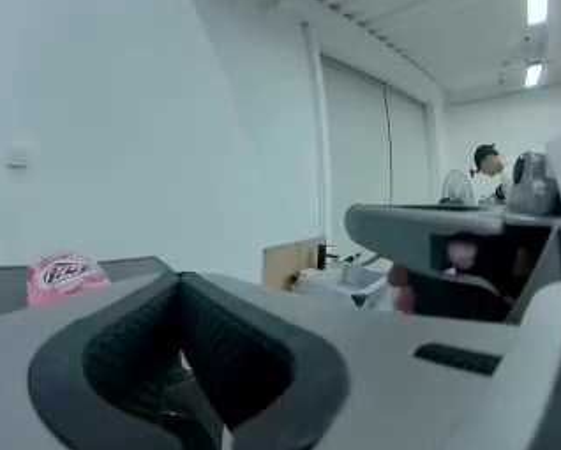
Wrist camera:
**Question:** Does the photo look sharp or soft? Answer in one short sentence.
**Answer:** The photo looks soft, with little fine detail.

**Question:** Looking at this photo, what's the depth of point (216, 232)?
**Answer:** 1.46 meters

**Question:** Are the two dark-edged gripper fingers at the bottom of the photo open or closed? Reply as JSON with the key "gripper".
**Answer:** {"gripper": "closed"}

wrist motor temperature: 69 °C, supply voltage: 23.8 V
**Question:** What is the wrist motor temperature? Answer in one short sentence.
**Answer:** The wrist motor temperature is 69 °C.

**Question:** Check if point (145, 202) is closer to camera than the pink packet located at (67, 277).
**Answer:** nope

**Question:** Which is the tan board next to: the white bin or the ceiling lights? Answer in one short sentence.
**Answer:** The tan board is next to the white bin.

